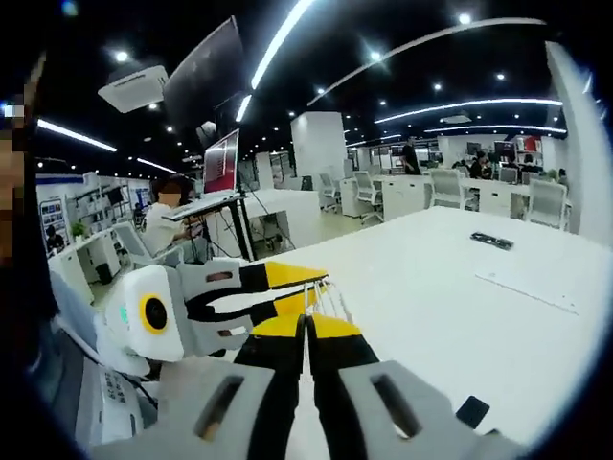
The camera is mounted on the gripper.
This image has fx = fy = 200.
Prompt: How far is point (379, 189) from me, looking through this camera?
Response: 125.9 in.

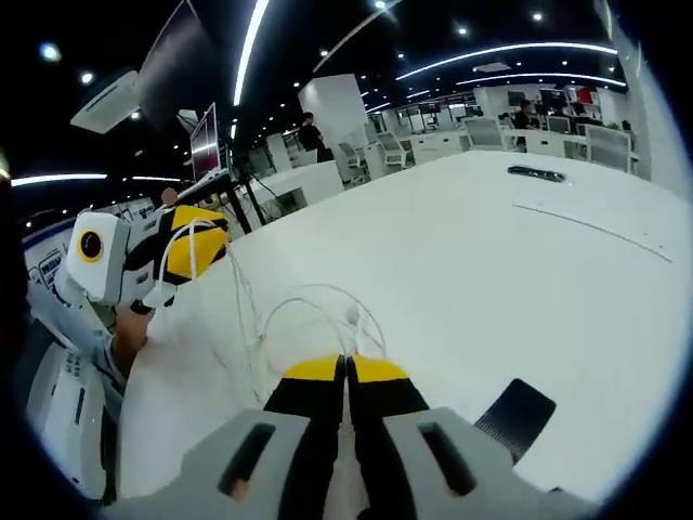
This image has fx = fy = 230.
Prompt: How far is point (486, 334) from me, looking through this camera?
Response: 5.3 in.

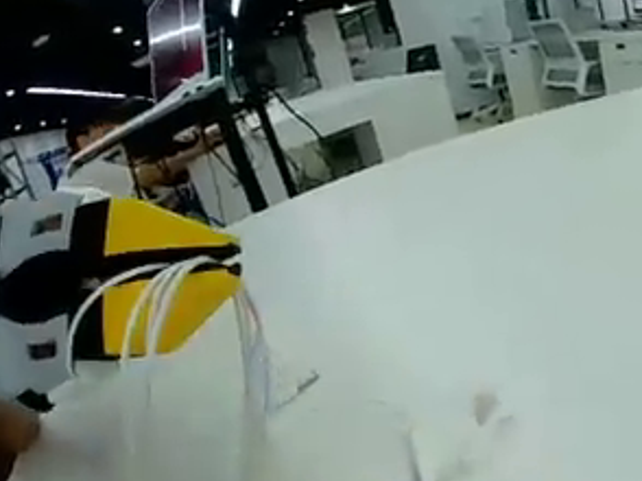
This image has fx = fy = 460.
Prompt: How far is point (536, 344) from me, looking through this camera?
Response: 8.3 in.

